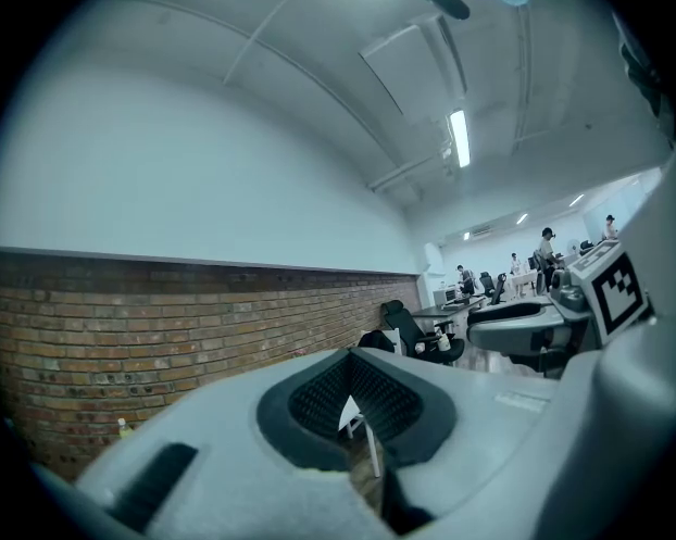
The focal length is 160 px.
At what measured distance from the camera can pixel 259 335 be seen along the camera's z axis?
0.880 m

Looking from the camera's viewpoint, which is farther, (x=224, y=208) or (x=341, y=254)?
(x=341, y=254)

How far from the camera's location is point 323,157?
1.603m

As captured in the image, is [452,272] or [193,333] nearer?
[193,333]

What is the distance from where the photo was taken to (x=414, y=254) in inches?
129.86

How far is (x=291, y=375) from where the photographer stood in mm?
72

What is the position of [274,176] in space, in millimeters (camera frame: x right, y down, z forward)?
(-463, -677, 1060)

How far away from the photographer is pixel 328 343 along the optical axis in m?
1.238

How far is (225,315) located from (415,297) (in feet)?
10.454

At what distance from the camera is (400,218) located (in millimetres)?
3124

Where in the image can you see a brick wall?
[154,321]

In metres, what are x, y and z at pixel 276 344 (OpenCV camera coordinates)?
(-0.384, 0.466, 0.939)

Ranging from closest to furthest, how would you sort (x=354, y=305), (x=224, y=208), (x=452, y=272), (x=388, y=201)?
(x=224, y=208)
(x=354, y=305)
(x=388, y=201)
(x=452, y=272)

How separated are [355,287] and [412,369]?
1.630 meters

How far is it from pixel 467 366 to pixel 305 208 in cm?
262.3

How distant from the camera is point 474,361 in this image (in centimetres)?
164.9

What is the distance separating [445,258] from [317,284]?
19.988ft

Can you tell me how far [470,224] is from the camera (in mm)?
2723
